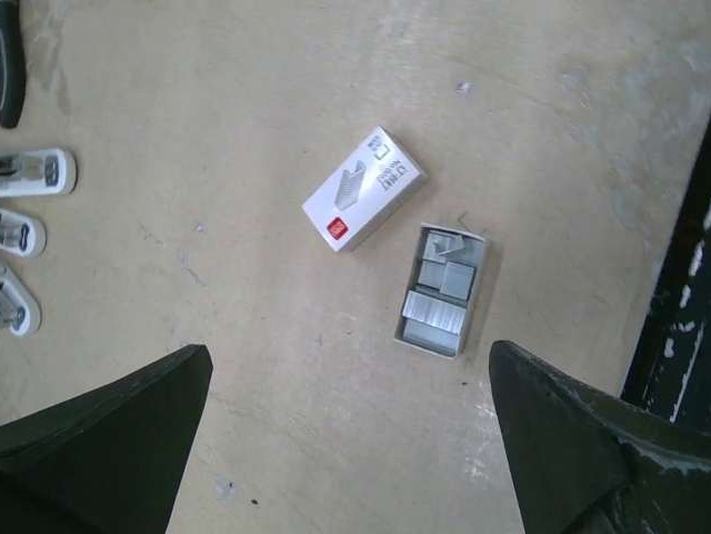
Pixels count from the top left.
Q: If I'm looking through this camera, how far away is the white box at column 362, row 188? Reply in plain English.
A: The z-distance from the camera to the white box at column 362, row 188 is 8.6 inches.
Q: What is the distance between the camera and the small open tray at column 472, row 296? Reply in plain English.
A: The z-distance from the camera to the small open tray at column 472, row 296 is 8.0 inches.
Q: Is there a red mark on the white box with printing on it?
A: Yes, there is a small red square near one end of its printed face.
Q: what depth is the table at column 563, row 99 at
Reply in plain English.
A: The distance from the camera to the table at column 563, row 99 is 7.7 inches.
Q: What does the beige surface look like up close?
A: It is worn and stained, with scuffs, scratches and small pale patches.
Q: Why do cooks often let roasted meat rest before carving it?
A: Resting helps the meat hold on to its juices when it is cut.
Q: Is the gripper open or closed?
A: It is open.
